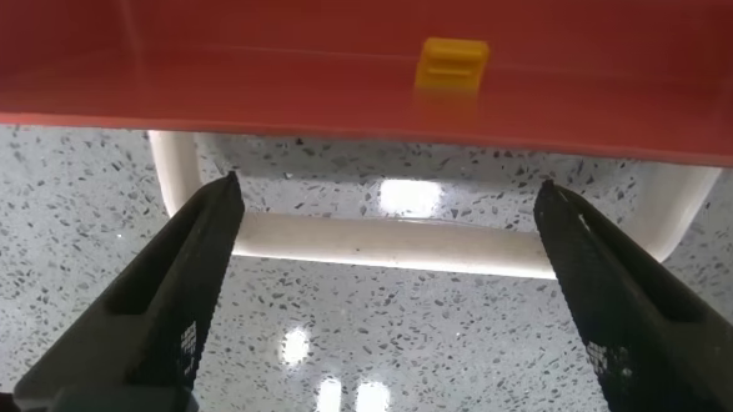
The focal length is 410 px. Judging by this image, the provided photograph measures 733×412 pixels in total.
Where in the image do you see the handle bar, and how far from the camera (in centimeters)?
(392, 237), 13.1 centimeters

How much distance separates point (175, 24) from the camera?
0.408 ft

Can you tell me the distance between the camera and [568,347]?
194 mm

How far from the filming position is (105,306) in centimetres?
7.0

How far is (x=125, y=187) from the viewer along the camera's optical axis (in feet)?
0.517

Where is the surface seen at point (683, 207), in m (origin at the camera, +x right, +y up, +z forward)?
(0.109, -0.001, 0.140)

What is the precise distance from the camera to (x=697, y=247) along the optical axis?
165 mm

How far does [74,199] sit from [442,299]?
0.525ft

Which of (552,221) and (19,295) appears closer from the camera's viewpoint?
(552,221)

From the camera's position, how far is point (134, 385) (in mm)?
61

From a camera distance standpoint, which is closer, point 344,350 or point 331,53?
point 331,53

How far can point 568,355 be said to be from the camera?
196 mm

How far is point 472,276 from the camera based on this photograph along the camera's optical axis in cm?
17.4

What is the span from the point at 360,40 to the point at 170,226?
8.0 centimetres

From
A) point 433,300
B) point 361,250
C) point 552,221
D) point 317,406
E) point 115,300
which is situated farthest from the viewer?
point 317,406

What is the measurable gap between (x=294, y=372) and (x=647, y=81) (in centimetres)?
19.6

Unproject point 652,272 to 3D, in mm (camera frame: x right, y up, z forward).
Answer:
(57, -13, 82)

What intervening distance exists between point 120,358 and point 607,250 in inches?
3.76
